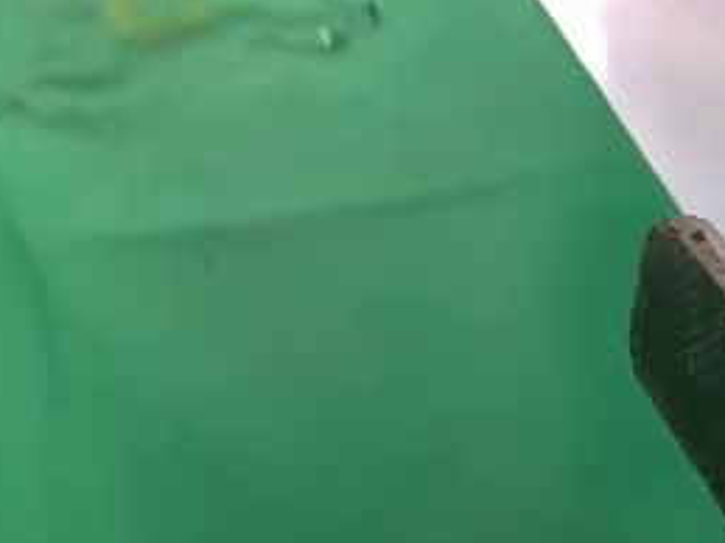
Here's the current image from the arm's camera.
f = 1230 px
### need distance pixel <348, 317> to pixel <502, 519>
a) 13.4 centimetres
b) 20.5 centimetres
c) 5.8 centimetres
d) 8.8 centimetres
d)

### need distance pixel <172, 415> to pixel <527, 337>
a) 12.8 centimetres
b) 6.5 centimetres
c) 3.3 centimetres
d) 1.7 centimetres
a)

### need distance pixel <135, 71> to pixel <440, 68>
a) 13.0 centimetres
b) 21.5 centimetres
a)

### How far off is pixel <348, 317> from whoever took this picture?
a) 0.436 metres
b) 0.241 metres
a)

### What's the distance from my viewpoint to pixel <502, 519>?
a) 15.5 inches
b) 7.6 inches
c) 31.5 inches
a)

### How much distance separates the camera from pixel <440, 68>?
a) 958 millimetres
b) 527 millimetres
b)

